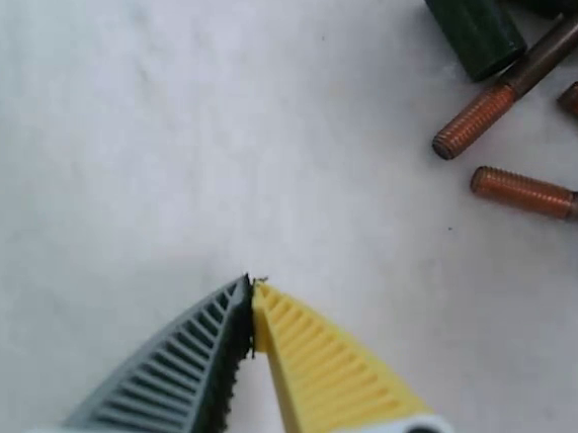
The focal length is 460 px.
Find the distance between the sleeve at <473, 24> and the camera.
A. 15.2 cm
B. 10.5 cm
A
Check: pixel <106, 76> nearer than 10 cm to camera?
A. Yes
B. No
B
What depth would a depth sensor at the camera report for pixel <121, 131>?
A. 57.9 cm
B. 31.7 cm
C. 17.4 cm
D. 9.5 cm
C
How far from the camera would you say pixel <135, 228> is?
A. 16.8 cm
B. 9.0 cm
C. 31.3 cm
A
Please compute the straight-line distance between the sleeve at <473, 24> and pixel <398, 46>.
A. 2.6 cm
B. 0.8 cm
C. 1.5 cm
A
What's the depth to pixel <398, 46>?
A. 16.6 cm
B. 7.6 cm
A
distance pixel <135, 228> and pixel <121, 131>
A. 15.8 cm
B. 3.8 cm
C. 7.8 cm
B
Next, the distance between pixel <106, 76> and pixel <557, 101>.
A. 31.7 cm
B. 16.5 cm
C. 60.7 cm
B
